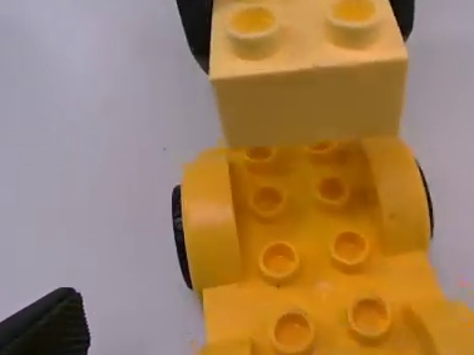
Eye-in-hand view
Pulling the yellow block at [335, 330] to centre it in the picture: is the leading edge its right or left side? left
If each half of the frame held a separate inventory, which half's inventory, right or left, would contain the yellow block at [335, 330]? right
